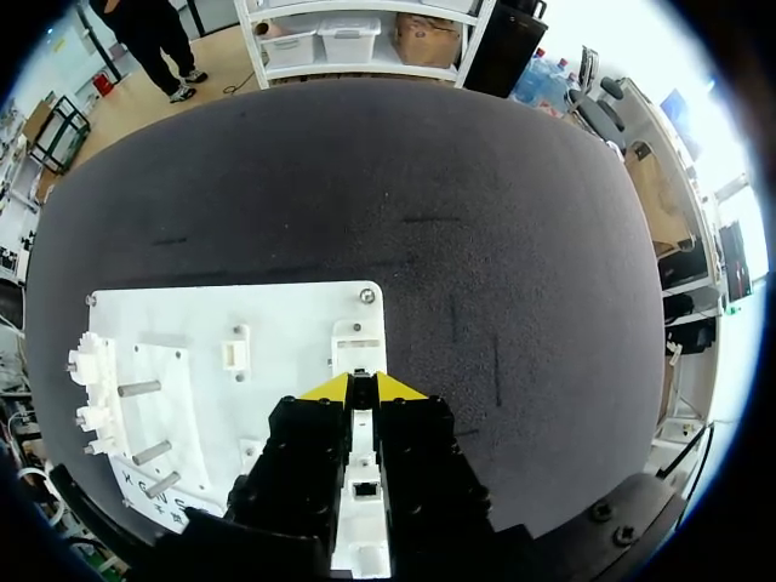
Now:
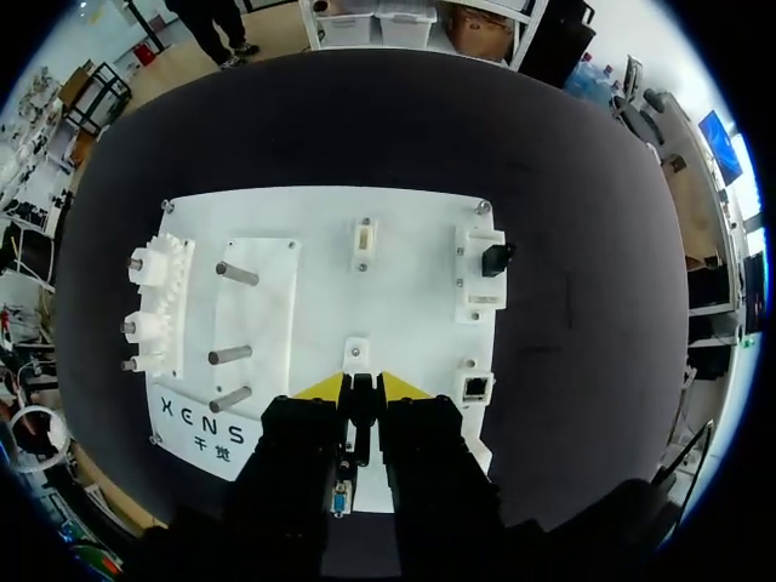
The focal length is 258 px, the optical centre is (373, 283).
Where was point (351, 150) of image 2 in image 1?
[228, 236]
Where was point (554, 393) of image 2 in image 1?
[481, 471]
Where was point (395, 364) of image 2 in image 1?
hidden
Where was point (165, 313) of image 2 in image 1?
[105, 406]
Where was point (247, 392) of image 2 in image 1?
[177, 476]
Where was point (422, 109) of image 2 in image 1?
[308, 166]
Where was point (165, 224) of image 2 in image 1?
[92, 318]
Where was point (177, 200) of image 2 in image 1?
[98, 293]
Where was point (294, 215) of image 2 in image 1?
[179, 320]
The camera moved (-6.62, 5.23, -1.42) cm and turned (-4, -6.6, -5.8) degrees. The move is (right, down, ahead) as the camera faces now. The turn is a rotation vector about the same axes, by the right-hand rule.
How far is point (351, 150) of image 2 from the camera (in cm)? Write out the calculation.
Match in image 1: (228, 236)
Lens distortion: too large to triangulate
Estimated depth ≈ 19.3 cm
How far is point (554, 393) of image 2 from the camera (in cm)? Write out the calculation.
Match in image 1: (481, 471)
Lens distortion: too large to triangulate
Estimated depth ≈ 16.2 cm
